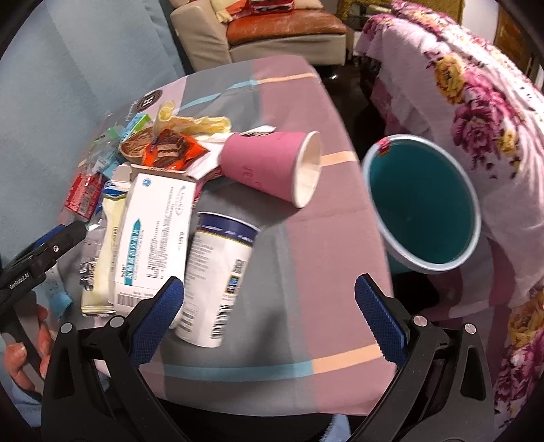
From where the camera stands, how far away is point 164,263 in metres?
0.15

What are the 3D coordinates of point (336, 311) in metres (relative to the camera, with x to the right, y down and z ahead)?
(0.060, 0.083, 0.168)

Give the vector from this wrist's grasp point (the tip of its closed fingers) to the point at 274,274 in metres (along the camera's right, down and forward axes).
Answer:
(0.004, 0.015, 0.061)

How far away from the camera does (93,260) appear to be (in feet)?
0.48

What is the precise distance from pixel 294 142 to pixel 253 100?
19.1cm

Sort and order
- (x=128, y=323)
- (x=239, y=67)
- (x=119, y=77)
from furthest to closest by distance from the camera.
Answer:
(x=119, y=77)
(x=239, y=67)
(x=128, y=323)

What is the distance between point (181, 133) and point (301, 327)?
0.23 metres

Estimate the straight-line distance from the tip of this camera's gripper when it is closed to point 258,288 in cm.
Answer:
6.5

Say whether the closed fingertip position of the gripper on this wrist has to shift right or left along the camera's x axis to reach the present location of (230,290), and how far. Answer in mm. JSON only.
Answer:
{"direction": "left", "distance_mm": 32}

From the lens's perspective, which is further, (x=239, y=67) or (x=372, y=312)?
(x=239, y=67)

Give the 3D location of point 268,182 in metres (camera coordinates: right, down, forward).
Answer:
(0.000, -0.033, 0.181)

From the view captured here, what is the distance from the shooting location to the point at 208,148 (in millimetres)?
212

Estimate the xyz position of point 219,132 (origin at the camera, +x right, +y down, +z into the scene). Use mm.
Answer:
(-58, -102, 225)

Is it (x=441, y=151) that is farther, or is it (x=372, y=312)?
(x=441, y=151)

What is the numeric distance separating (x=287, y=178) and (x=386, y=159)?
0.877ft

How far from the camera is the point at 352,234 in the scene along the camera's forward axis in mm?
194

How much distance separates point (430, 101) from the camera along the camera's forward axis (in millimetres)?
321

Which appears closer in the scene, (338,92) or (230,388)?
(230,388)

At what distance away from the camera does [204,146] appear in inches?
8.34

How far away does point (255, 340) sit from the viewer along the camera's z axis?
0.553ft

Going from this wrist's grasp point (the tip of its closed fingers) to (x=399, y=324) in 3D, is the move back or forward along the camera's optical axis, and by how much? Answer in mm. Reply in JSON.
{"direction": "back", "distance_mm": 67}

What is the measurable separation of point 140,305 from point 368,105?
129.2 centimetres

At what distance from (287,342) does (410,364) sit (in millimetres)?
141

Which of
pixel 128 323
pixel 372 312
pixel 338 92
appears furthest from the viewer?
pixel 338 92

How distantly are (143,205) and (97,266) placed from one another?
0.255ft

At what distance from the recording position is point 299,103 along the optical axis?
0.28 metres

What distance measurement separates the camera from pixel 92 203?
26.4 centimetres
